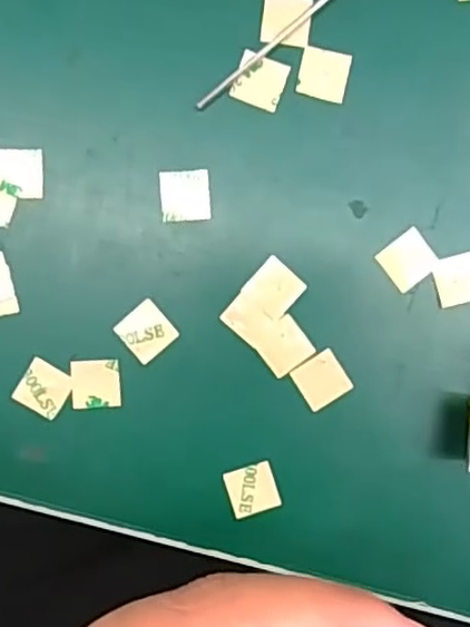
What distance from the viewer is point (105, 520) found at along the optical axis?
0.236 meters

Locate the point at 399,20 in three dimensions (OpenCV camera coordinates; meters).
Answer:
(0.052, -0.092, 0.233)

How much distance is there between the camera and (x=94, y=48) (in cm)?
23.4

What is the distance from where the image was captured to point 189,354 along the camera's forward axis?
235 mm

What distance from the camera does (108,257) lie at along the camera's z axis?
23.4cm

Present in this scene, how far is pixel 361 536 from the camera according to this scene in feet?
0.776

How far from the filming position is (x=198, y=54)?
233 millimetres

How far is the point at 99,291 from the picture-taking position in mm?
234

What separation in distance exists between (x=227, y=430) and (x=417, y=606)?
84mm

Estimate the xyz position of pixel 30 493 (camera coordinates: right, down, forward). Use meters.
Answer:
(-0.066, 0.058, 0.236)

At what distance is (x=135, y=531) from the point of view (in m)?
0.237

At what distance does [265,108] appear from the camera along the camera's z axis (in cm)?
23.3

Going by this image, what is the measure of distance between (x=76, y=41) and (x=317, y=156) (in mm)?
85

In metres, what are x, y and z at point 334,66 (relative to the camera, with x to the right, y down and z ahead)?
(0.032, -0.078, 0.233)

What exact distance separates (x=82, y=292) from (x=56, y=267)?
0.038ft

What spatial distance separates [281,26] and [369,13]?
2.8 cm

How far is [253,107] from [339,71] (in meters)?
0.029

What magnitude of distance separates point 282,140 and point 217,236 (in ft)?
0.120
